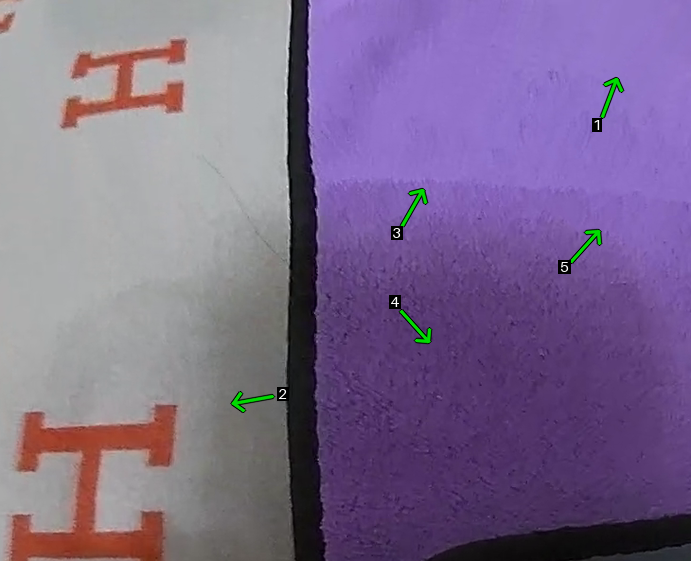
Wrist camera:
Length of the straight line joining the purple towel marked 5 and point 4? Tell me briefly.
About 2.8 inches apart.
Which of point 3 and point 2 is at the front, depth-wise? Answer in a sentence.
Point 2 sits closer.
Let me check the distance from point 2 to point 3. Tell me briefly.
Around 3.4 inches, point to point.
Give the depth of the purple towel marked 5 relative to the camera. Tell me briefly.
7.0 inches or so.
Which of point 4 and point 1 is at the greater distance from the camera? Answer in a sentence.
It would be point 1.
